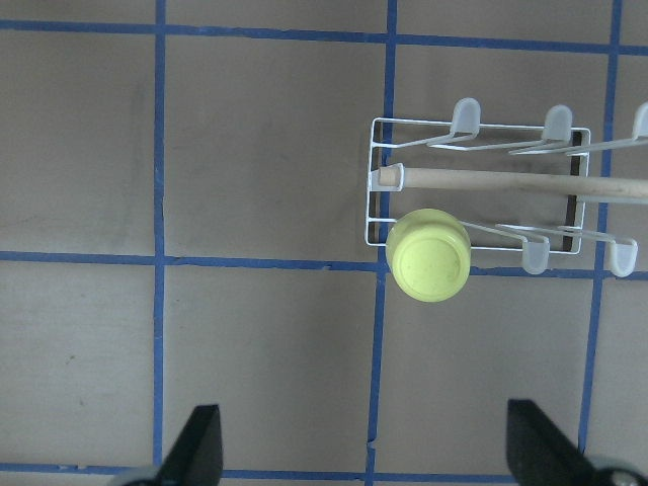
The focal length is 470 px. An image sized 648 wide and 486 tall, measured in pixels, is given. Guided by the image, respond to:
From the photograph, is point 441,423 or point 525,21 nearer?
point 525,21

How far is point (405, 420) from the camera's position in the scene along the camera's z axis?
20.60 inches

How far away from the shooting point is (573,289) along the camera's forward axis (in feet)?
1.678

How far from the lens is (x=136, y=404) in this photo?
51.6 centimetres

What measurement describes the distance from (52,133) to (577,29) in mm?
554

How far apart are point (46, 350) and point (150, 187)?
212 millimetres

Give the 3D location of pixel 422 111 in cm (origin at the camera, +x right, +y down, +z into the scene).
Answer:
(10.1, -13.7, 49.1)

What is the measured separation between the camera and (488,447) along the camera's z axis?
1.729 ft

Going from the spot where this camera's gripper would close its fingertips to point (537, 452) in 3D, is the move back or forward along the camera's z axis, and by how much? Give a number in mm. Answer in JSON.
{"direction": "back", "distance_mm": 37}

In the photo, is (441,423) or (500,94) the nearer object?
(500,94)

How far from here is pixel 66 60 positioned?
0.479 metres

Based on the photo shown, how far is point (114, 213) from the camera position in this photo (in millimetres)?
496

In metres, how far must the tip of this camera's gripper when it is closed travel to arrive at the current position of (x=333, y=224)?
0.349

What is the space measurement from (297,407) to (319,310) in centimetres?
11.2

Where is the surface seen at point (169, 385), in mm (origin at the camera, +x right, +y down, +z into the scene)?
(-171, 155, 515)

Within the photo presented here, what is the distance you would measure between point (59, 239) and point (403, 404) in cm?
41.1

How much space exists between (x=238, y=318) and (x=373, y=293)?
148 millimetres

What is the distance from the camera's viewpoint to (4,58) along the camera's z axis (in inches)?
18.81

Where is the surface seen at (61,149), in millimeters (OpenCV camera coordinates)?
(-275, -97, 488)

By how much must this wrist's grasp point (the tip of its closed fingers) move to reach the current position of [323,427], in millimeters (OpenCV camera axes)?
(-15, 147, 362)

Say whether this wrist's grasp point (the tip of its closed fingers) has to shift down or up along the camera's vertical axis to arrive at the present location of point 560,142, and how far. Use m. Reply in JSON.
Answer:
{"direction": "up", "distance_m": 0.134}

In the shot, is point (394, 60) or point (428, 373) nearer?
point (394, 60)

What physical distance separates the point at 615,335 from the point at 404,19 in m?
0.409

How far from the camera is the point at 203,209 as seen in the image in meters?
0.497

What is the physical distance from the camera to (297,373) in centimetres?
51.6
